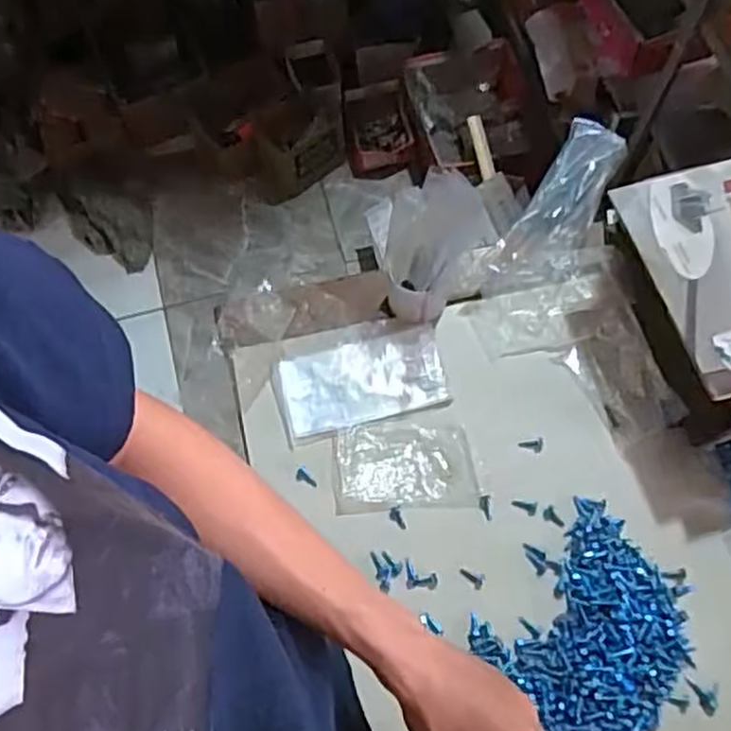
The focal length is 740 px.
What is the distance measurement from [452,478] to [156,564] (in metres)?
0.43

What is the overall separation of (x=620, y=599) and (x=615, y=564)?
0.100 feet

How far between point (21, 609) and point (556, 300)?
606 millimetres

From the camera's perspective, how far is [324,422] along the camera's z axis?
0.70 metres

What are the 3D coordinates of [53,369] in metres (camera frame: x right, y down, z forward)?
(-0.131, 0.002, 0.311)

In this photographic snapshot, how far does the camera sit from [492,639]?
62.3 centimetres

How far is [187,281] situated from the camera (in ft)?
5.45

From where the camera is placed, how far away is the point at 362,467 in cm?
68.1

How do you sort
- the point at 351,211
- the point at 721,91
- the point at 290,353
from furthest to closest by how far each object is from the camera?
the point at 351,211 → the point at 721,91 → the point at 290,353

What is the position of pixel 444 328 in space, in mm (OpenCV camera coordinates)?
(79, -36, 745)

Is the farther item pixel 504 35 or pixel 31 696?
pixel 504 35

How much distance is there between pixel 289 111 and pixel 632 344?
3.878 ft

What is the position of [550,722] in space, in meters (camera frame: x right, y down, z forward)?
(0.149, 0.288, 0.590)

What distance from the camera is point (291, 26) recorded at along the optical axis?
67.75 inches

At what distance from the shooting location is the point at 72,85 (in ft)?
5.82

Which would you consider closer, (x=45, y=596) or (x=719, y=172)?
(x=45, y=596)

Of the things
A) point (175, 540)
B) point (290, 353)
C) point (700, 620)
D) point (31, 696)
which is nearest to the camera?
point (31, 696)

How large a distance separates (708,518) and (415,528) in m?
0.26

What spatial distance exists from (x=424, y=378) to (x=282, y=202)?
3.598ft

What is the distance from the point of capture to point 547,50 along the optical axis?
1.51 meters

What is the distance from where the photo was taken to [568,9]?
149.5cm

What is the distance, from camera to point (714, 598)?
635 mm

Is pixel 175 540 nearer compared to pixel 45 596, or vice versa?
pixel 45 596
